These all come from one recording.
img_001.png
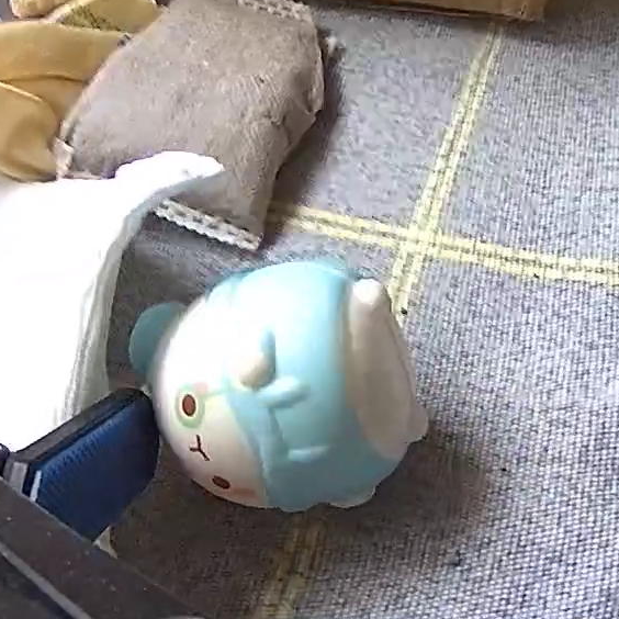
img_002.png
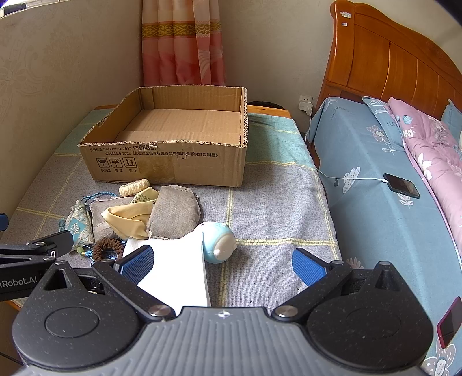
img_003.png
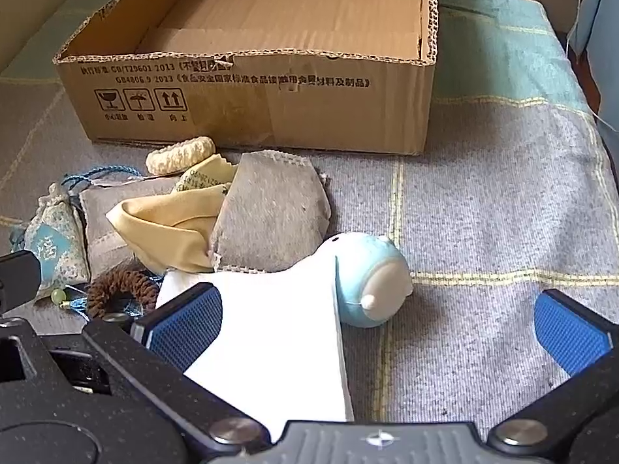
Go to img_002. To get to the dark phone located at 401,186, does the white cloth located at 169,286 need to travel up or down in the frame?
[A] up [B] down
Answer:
[A]
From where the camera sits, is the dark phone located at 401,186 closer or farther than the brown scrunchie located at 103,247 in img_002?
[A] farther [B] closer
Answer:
[A]
